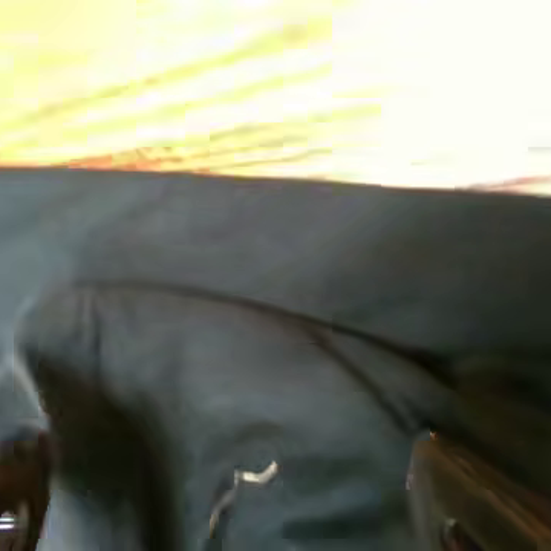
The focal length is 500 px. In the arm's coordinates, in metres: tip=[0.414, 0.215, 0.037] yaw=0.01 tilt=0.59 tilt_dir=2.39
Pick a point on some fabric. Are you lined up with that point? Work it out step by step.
Fabric: at (231, 326)
Where the gripper would land: (298, 399)
Error right in the image ≈ -0.020 m
Error up in the image ≈ 0.018 m
Image right, in the arm's axes = (cos(yaw), sin(yaw)) = (cos(0.01), sin(0.01)) = (1.000, 0.010)
Image up, in the arm's axes = (-sin(yaw), cos(yaw)) = (-0.010, 1.000)
Move = error right * image right + error up * image up = -0.020 * (1.000, 0.010) + 0.018 * (-0.010, 1.000) = (-0.020, 0.018) m
Goal = tip + move = (0.414, 0.215) + (-0.020, 0.018) = (0.394, 0.233) m
Distance to move = sqrt((-0.020)^2 + 0.018^2) = 0.027 m
Lined up (within 0.02 m)? 0.027 >= 0.02, so no
